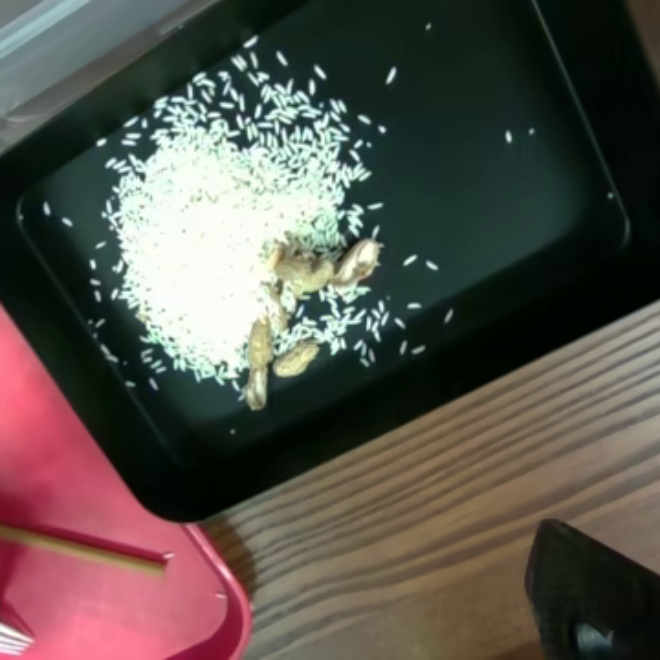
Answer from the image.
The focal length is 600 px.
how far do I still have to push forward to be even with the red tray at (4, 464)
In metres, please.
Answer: Approximately 0.195 m.
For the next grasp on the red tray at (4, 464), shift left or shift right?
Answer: Left.
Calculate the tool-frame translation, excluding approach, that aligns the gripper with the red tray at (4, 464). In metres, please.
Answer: Left 0.133 m, then down 0.134 m.
